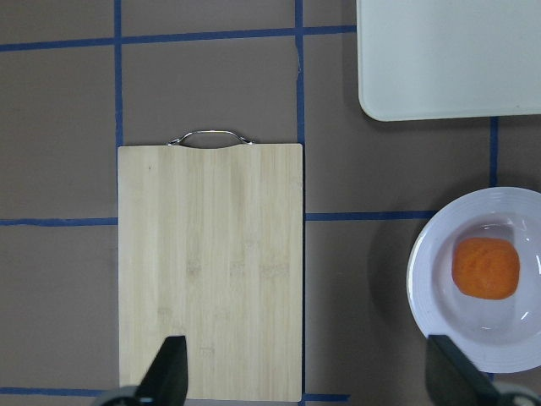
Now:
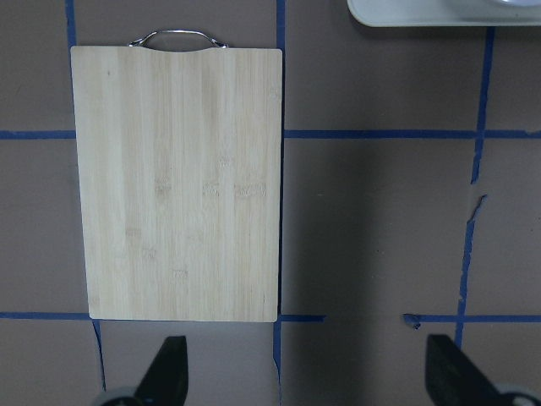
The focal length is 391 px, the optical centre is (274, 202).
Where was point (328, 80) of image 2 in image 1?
[344, 169]
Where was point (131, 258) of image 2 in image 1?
[162, 336]
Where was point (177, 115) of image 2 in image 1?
[207, 203]
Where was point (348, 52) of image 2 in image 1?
[362, 143]
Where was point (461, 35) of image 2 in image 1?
[466, 126]
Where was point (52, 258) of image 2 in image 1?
[90, 335]
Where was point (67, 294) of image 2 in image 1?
[100, 371]
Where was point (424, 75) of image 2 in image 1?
[434, 162]
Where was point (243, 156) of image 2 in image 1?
[268, 238]
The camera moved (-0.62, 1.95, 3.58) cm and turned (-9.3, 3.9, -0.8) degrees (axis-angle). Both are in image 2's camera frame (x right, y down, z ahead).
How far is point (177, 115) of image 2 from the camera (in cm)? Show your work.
Match in image 1: (207, 203)
Lens distortion: small
Without the rotation = (207, 203) rotated by (9.3, -3.9, 0.8) degrees = (179, 137)
Shift in y = 137 - 115 = 22 px
Pixels from centre = 137 - 202 = -65 px
Depth = (focal length · move down - pixels from centre · move ahead) / shift = (391 · 1.95 - (-65) · 3.58) / 22 = (762.45 - (-232.7)) / 22 = 995.15 / 22 = 45.2 cm
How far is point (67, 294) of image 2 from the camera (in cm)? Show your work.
Match in image 1: (100, 371)
Lens distortion: small
Without the rotation = (100, 371) rotated by (9.3, -3.9, 0.8) degrees = (76, 302)
Shift in x = 76 - 67 = 9 px, too small to triangulate
Depth by eye ≈ 50.7 cm
